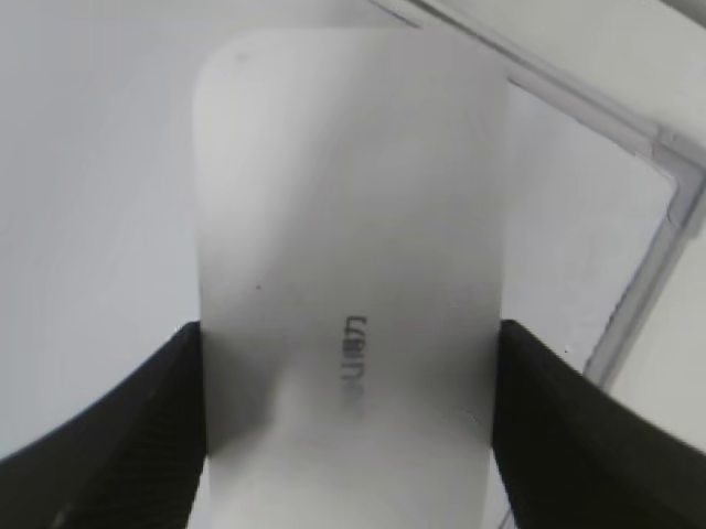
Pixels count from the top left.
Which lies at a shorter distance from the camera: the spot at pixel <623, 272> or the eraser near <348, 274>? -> eraser near <348, 274>
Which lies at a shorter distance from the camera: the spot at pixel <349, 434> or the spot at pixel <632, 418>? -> spot at pixel <632, 418>
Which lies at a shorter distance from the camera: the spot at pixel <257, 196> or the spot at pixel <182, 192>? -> spot at pixel <257, 196>
